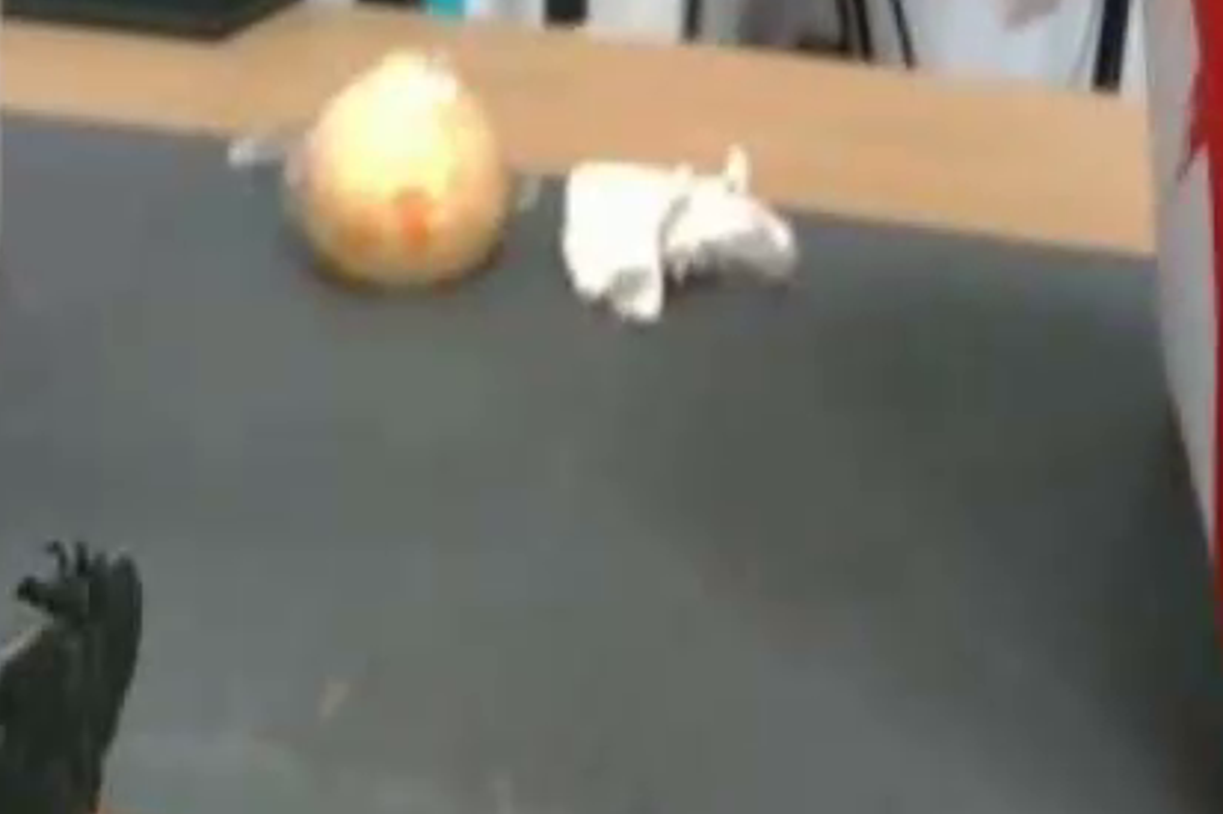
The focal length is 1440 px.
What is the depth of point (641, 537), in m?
0.41
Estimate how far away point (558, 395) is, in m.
0.47
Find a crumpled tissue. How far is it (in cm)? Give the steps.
Position in the image: (667, 235)
Opposite edges: (560, 245), (790, 230)
Size in pixels = √((790 - 560)² + (245 - 230)²) = 230 px
True size ≈ 8.6 cm
Distance = focal length · true size / size in pixels = 1440 · 8.6 / 230 = 53.8 cm
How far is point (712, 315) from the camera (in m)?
0.52
